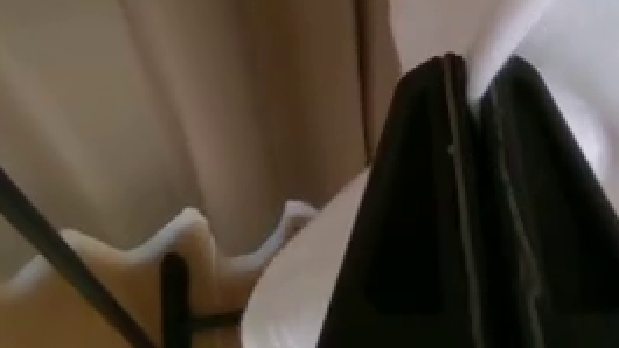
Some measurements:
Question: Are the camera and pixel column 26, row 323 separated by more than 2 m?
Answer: No.

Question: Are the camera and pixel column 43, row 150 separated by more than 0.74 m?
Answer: Yes.

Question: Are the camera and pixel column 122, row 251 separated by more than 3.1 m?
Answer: No.

